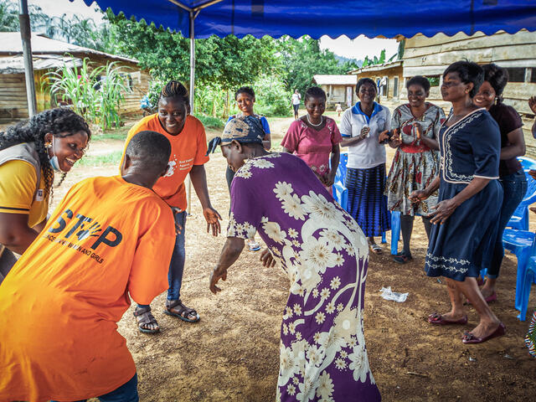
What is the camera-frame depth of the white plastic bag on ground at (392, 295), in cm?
362.9
